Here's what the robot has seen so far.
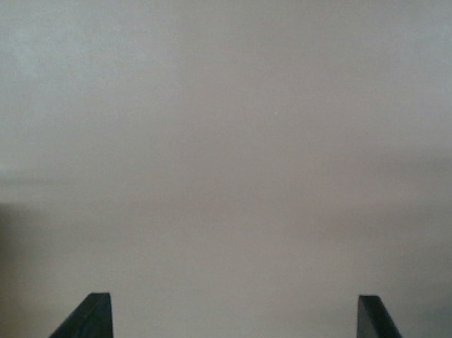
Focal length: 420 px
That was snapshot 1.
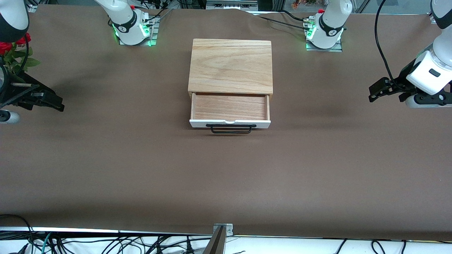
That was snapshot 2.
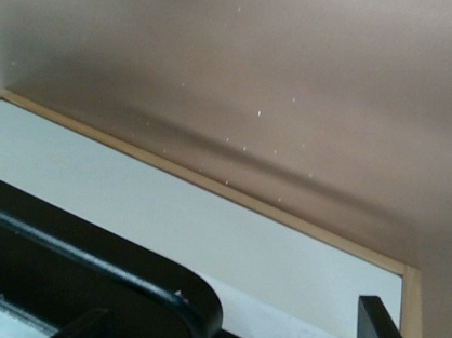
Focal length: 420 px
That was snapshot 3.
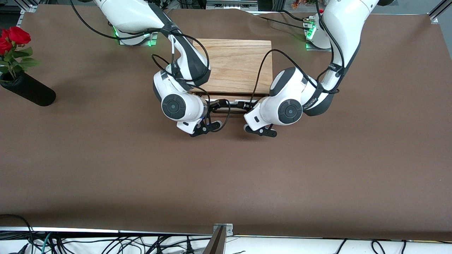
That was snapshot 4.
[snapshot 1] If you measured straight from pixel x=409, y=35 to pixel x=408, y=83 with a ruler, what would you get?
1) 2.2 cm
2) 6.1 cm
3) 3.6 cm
2) 6.1 cm

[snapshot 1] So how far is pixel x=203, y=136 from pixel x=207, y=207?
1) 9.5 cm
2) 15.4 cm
1) 9.5 cm

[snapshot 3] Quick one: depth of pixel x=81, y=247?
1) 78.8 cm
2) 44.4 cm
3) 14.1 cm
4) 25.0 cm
3) 14.1 cm

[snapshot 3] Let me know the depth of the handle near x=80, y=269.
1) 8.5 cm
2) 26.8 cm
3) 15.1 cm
3) 15.1 cm

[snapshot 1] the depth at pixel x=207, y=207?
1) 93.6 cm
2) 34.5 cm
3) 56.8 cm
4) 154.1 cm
3) 56.8 cm

